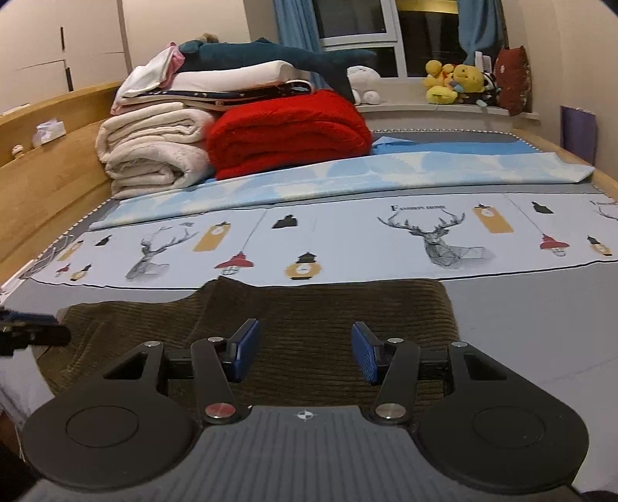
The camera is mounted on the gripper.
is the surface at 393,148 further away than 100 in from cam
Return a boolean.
False
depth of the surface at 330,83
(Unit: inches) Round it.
About 41 in.
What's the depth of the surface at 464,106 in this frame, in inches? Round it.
About 48 in.
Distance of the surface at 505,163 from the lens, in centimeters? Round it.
About 83 cm.
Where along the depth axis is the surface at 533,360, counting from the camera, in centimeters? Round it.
About 27 cm.
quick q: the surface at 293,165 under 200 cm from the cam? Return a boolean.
True
